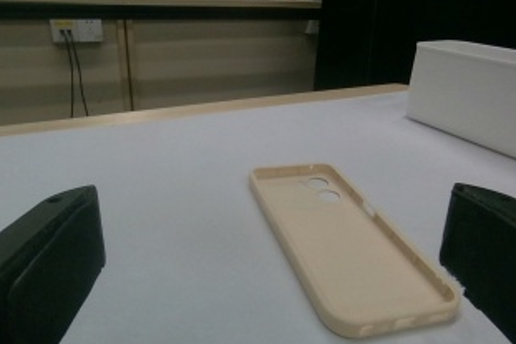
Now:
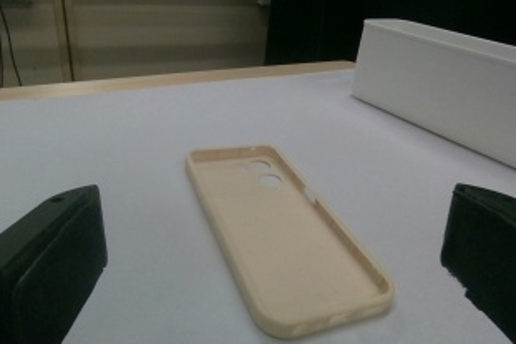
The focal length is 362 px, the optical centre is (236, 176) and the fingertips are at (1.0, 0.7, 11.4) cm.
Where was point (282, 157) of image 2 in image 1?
[340, 174]
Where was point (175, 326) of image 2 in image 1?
[245, 324]
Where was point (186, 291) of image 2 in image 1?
[255, 293]
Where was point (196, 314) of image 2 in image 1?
[266, 314]
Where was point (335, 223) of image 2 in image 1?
[396, 235]
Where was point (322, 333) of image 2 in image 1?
[389, 335]
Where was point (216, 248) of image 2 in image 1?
[282, 256]
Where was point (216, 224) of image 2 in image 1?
[281, 234]
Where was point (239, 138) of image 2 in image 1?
[298, 158]
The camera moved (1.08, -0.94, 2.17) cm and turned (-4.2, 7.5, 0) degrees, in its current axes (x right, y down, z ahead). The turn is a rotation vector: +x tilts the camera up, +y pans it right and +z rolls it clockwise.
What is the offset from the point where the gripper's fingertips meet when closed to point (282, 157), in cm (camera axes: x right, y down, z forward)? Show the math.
Match in image 1: (340, 174)
Lens distortion: small
Corrected for the turn = (340, 174) rotated by (4.2, -7.5, 0) degrees = (291, 148)
Disparity in x = 291 - 282 = 9 px, too small to triangulate
Depth ~ 30.8 cm
Right of the camera = (x - centre x) * depth / focal length = (282 - 236) * 30.8 / 362 = 3.9 cm
Down from the camera = (y - centre y) * depth / focal length = (157 - 176) * 30.8 / 362 = -1.6 cm
Offset = (right, down, depth) - fingertips = (3.9, -1.6, 30.8) - (1.0, 0.7, 11.4) = (2.9, -2.3, 19.4) cm
Is that point where the fingertips would close? no
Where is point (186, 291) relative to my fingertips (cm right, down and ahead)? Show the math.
Match in image 1: (255, 293)
Lens distortion: small
Corrected for the turn = (255, 293) rotated by (4.2, -7.5, 0) degrees = (208, 264)
Disparity in y = 264 - 291 = -27 px
Pixels from centre = 264 - 176 = 88 px
Depth = (focal length * move down - pixels from centre * move ahead) / disparity = (362 * (-0.94) - 88 * 2.17) / (-27) = (-340.28 - 190.96) / (-27) = -531.24 / (-27) = 19.7 cm
Right of the camera = (x - centre x) * depth / focal length = (186 - 236) * 19.7 / 362 = -2.7 cm
Down from the camera = (y - centre y) * depth / focal length = (291 - 176) * 19.7 / 362 = 6.3 cm
Offset = (right, down, depth) - fingertips = (-2.7, 6.3, 19.7) - (1.0, 0.7, 11.4) = (-3.7, 5.6, 8.3) cm
Is that point where the fingertips would close? no
